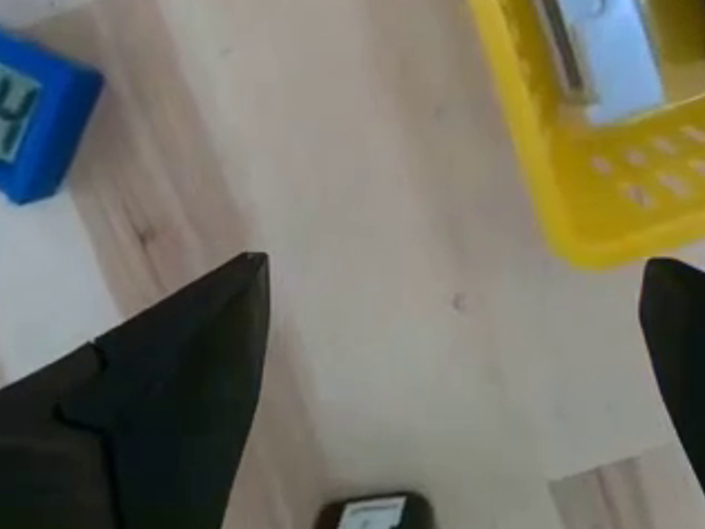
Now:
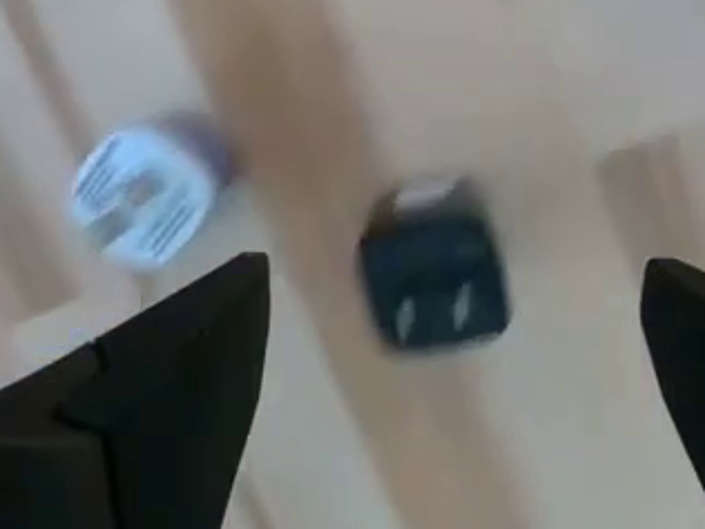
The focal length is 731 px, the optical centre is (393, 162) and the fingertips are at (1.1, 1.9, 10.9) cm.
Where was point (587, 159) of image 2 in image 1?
[545, 478]
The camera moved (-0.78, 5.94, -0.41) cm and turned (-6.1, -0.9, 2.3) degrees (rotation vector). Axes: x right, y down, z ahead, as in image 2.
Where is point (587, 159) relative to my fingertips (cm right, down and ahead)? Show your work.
Match in image 1: (545, 478)
Lens distortion: small
With the camera's turn undone = (545, 478) rotated by (6.1, 0.9, -2.3) degrees = (562, 384)
Disparity in y = 384 - 159 = 225 px
Pixels from centre = 384 - 162 = 222 px
Depth = (focal length · move down - pixels from centre · move ahead) / disparity = (731 · 5.94 - 222 · (-0.41)) / 225 = (4342.14 - (-91.02)) / 225 = 4433.16 / 225 = 19.7 cm
Right of the camera = (x - centre x) · depth / focal length = (587 - 393) · 19.7 / 731 = 5.2 cm
Down from the camera = (y - centre y) · depth / focal length = (159 - 162) · 19.7 / 731 = -0.1 cm
Offset = (right, down, depth) - fingertips = (5.2, -0.1, 19.7) - (1.1, 1.9, 10.9) = (4.1, -2.0, 8.8) cm
Between the fingers? no
